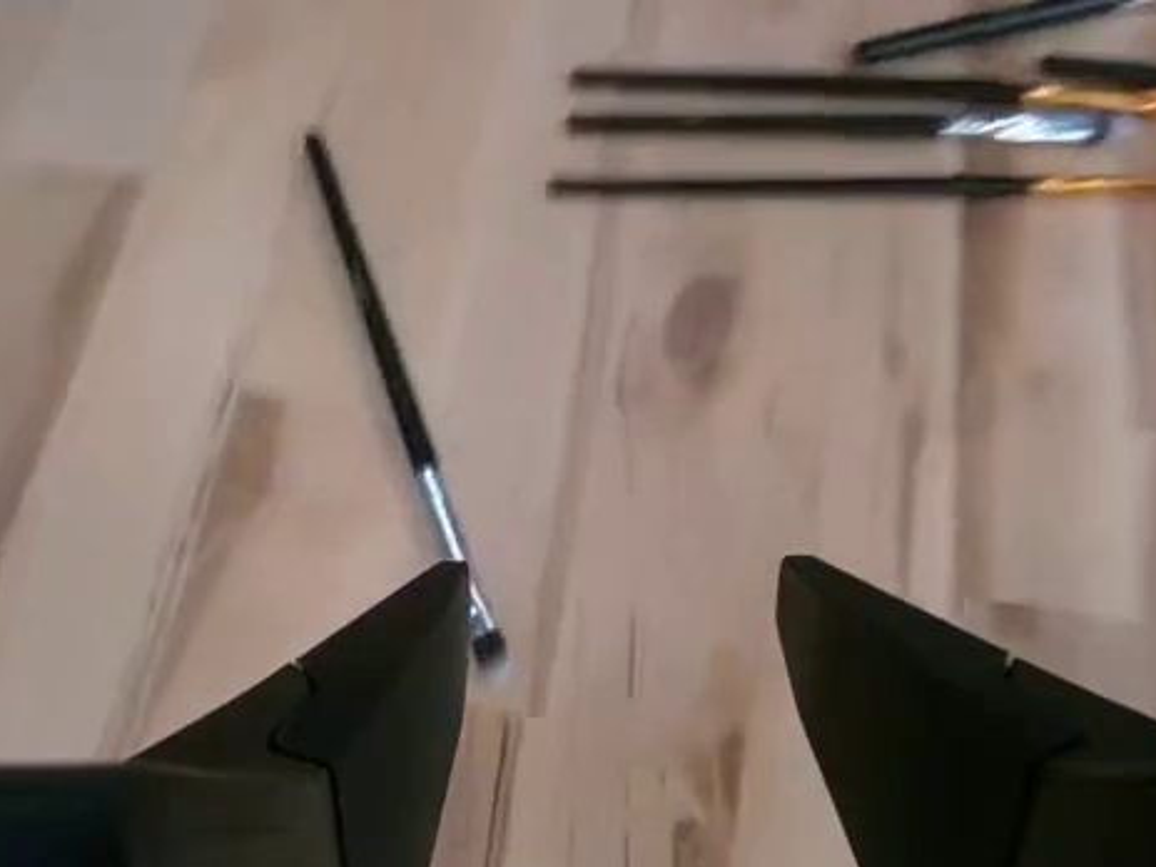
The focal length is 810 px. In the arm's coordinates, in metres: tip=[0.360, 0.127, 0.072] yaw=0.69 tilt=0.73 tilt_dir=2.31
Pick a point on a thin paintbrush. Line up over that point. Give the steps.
Thin paintbrush: pixel (487, 636)
Spot straight below the gripper: (622, 656)
Gap right in the image ≈ -0.031 m
Gap up in the image ≈ 0.005 m
Image right, in the arm's axes = (cos(yaw), sin(yaw)) = (cos(0.69), sin(0.69)) = (0.771, 0.637)
Image up, in the arm's axes = (-sin(yaw), cos(yaw)) = (-0.637, 0.771)
Move = gap right × image right + gap up × image up = -0.031 × (0.771, 0.637) + 0.005 × (-0.637, 0.771) = (-0.027, -0.016) m
Goal = tip + move = (0.360, 0.127) + (-0.027, -0.016) = (0.333, 0.111) m
Distance to move = √((-0.027)² + (-0.016)²) = 0.031 m
Already lined up (within 0.02 m)? 0.031 ≥ 0.02, so no
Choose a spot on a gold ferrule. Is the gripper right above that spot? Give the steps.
Gold ferrule: pixel (1152, 103)
Spot straight below the gripper: (622, 656)
Gap right in the image ≈ 0.155 m
Gap up in the image ≈ 0.153 m
Image right, in the arm's axes = (cos(yaw), sin(yaw)) = (cos(0.69), sin(0.69)) = (0.771, 0.637)
Image up, in the arm's axes = (-sin(yaw), cos(yaw)) = (-0.637, 0.771)
Move = gap right × image right + gap up × image up = 0.155 × (0.771, 0.637) + 0.153 × (-0.637, 0.771) = (0.022, 0.217) m
Goal = tip + move = (0.360, 0.127) + (0.022, 0.217) = (0.382, 0.344) m
Distance to move = √(0.022² + 0.217²) = 0.218 m
Lined up (within 0.02 m)? 0.218 ≥ 0.02, so no
